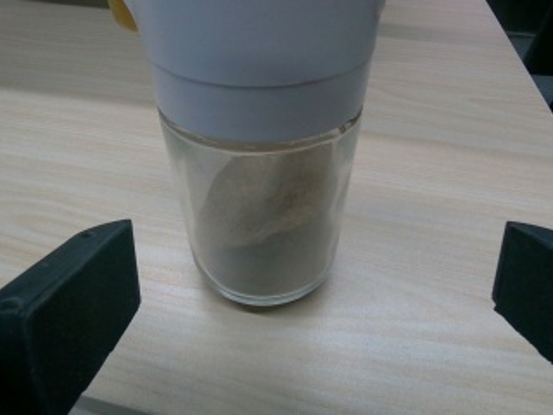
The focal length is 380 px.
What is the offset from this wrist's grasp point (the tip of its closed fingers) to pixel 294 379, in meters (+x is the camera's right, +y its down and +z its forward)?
(-0.004, 0.053, 0.018)

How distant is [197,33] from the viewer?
75mm

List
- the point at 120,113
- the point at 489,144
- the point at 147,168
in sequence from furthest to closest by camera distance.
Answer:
the point at 120,113, the point at 489,144, the point at 147,168

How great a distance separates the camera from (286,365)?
0.13 m

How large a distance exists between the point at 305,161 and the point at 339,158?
0.01 metres

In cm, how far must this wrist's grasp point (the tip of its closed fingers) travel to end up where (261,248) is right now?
1.7

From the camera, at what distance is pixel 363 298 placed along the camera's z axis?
154mm

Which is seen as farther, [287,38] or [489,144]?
[489,144]

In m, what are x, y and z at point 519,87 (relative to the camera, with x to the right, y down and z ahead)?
(0.197, -0.097, 0.299)

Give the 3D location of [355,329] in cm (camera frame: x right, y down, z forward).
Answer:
(3.0, 4.7, 14.4)

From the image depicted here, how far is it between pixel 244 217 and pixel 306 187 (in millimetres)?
20

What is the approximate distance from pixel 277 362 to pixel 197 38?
0.11 metres

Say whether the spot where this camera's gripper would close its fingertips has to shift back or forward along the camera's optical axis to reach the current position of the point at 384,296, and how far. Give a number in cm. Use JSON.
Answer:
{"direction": "forward", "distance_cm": 4.2}

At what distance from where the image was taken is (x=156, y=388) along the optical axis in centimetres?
12.7

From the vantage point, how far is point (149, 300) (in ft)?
0.50

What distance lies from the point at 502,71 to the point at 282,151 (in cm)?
31.7

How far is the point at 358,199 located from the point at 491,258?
0.223ft

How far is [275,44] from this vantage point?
7.5 cm

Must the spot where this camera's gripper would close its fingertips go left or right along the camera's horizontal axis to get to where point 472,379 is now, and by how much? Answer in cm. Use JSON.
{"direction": "right", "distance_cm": 5.9}

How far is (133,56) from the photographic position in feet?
1.10

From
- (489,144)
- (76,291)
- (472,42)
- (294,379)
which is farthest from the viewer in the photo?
(472,42)

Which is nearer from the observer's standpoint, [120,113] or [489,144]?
[489,144]

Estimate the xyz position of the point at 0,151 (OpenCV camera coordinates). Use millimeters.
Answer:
(-166, -34, 227)

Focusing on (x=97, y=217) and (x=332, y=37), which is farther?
(x=97, y=217)

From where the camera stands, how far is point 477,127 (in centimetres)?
25.4

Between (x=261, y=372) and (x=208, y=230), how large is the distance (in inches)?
2.14

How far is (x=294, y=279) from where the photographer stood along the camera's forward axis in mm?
131
